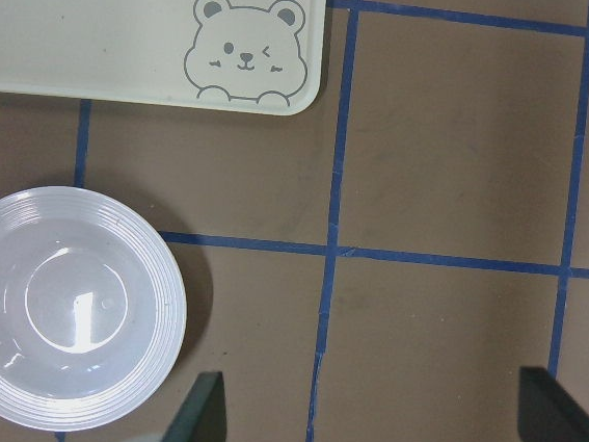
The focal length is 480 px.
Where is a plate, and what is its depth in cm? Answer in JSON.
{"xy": [94, 310], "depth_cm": 46.2}
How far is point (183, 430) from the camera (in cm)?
11.4
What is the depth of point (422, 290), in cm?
48.3
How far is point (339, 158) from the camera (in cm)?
47.2
